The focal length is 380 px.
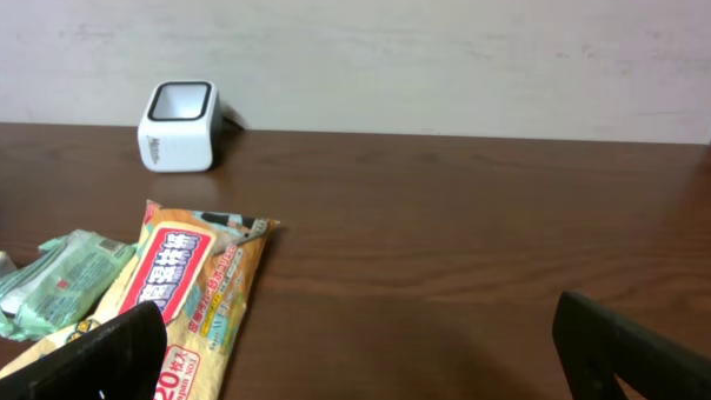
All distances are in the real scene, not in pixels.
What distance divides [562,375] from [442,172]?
0.944 ft

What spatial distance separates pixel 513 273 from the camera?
0.344m

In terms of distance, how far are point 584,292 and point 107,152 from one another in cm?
60.2

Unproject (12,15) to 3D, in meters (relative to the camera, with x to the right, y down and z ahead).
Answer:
(-0.486, -0.261, 0.528)

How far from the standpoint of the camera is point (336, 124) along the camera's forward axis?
0.599 metres

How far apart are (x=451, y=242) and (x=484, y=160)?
0.663ft

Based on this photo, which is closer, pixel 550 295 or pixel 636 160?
pixel 550 295

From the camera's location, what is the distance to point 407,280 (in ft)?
1.096

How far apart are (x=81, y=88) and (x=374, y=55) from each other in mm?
455

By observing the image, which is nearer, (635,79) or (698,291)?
(698,291)

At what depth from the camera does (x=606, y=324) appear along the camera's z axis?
0.076 metres

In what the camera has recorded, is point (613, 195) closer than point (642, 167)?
Yes

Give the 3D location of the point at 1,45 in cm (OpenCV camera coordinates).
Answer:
(-52.1, -22.8, 55.0)

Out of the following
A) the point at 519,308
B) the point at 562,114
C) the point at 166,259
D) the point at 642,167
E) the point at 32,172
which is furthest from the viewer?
the point at 562,114

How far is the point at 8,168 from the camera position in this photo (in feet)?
1.602

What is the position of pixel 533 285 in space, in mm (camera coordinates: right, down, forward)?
(154, 74, 332)

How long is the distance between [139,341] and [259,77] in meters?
0.534

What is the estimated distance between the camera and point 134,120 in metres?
0.607

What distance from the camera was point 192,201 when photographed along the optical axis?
0.431 m

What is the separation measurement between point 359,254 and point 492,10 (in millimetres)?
382

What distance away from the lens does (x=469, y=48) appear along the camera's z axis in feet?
1.745

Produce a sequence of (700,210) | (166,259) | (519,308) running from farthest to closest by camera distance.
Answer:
(700,210), (519,308), (166,259)

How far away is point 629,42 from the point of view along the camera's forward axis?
523 mm
